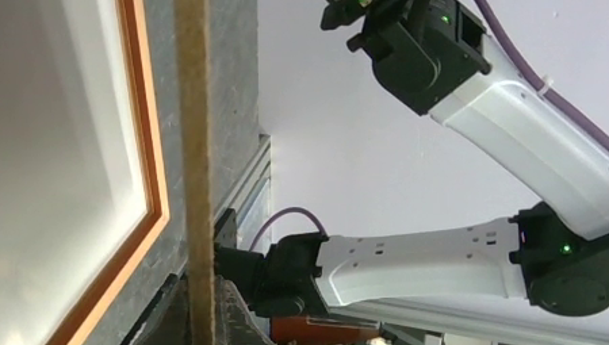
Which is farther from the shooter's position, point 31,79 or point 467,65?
point 467,65

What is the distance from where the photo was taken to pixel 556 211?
1.656 feet

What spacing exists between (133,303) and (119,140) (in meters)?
0.153

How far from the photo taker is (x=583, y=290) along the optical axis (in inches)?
20.73

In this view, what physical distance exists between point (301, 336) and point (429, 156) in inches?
16.33

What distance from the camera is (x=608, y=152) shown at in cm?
48.9

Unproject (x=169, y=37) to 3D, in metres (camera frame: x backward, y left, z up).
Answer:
(-0.539, 0.126, 0.125)

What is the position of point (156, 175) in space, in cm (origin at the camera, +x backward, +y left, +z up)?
(-49.4, 12.8, -0.2)

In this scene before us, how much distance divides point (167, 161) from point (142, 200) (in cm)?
6.1

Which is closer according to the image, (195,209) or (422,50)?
(195,209)

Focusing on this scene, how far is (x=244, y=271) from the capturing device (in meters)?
0.655

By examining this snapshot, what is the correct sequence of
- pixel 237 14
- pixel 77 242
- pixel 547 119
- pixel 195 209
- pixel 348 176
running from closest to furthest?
1. pixel 195 209
2. pixel 77 242
3. pixel 547 119
4. pixel 237 14
5. pixel 348 176

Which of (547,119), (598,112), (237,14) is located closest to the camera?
(547,119)

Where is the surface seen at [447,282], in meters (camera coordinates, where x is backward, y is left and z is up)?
(-0.580, -0.133, -0.106)

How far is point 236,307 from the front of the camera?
119mm

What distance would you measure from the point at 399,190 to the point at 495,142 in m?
0.465

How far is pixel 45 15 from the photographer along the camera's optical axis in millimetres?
342

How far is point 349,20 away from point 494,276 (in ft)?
0.923

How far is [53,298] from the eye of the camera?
37.3 cm

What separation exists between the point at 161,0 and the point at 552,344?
31.62 inches

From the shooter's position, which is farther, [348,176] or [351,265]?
[348,176]

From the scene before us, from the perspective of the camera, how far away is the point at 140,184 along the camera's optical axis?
492 millimetres

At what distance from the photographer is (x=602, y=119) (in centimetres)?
82.6
